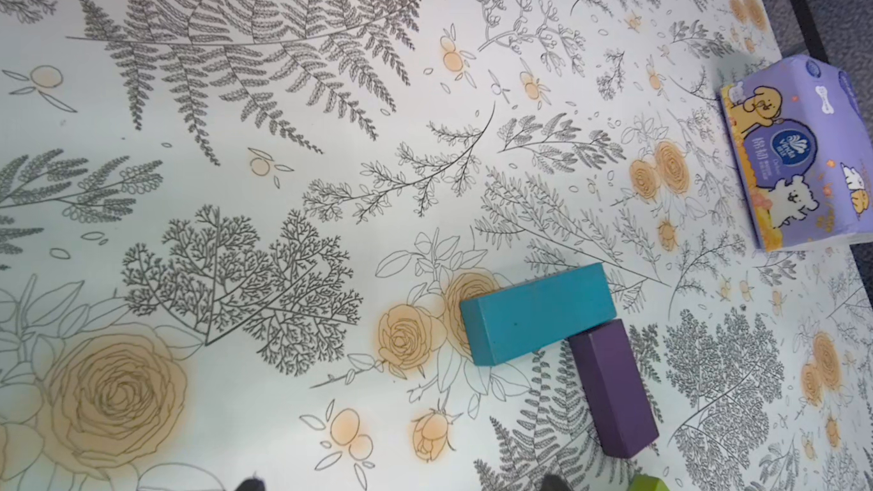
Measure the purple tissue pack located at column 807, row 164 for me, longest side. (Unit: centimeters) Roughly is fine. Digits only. 13
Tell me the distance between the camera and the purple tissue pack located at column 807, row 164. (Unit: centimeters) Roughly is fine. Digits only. 32
